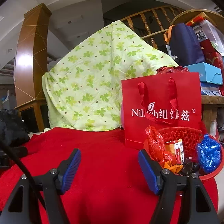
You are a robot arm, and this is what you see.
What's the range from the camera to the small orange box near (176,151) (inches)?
Approximately 9.9 in.
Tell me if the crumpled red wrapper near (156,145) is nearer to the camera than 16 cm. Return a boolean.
false
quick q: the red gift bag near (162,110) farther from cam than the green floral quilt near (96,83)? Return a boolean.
false
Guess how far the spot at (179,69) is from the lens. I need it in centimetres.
43.7 cm, roughly.
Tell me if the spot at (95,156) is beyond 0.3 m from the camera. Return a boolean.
true
